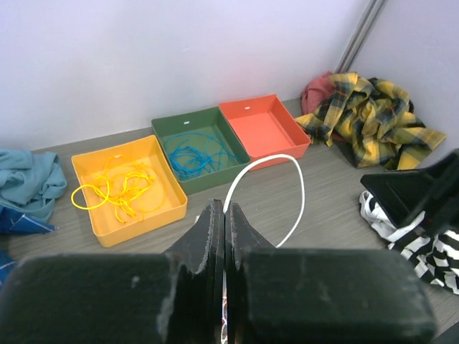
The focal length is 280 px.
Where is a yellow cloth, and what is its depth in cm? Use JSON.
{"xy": [368, 111], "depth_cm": 69.8}
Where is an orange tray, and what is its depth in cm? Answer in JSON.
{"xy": [267, 130], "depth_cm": 81.0}
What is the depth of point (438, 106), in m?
0.675
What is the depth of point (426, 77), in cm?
68.4
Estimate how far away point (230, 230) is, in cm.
9.8
